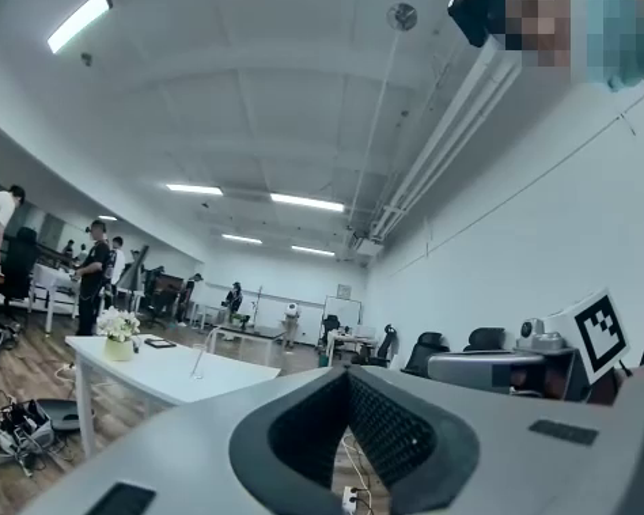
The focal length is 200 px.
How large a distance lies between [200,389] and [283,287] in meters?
5.213

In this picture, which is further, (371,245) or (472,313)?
(371,245)

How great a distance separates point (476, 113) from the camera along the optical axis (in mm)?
1160

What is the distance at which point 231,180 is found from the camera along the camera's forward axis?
4390 millimetres

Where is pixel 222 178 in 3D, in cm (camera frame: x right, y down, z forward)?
(-228.9, -179.9, 436.2)

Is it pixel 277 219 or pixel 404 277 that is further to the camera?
pixel 277 219

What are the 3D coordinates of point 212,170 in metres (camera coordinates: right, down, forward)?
(-2.421, -1.916, 4.133)

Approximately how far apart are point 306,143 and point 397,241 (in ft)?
8.557

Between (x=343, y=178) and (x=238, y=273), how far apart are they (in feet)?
13.276

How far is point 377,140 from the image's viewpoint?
112.18 inches

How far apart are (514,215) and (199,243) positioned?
24.381 feet

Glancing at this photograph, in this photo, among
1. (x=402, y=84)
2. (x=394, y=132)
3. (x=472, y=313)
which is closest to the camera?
(x=472, y=313)

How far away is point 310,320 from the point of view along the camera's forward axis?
221.27 inches

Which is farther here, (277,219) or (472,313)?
(277,219)

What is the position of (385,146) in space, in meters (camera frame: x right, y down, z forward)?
(0.959, -1.764, 2.911)

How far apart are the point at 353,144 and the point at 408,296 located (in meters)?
2.589

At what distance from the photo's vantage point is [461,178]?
203.0 centimetres

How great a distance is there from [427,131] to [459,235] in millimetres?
1593

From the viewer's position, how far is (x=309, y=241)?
5.955 m

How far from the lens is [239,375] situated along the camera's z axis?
2.859 ft

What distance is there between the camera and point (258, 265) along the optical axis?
19.302 feet

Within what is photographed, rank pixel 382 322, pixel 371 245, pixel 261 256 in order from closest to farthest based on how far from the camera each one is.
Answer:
pixel 382 322
pixel 371 245
pixel 261 256

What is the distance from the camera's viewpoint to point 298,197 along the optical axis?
3.236 metres
